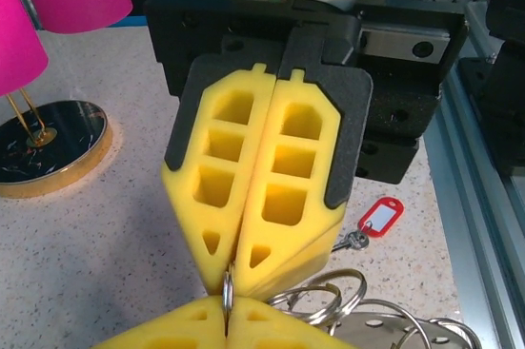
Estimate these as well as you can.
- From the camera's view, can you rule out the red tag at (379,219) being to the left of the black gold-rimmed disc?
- Yes
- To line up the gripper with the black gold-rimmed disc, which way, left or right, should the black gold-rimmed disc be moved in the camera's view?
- Right
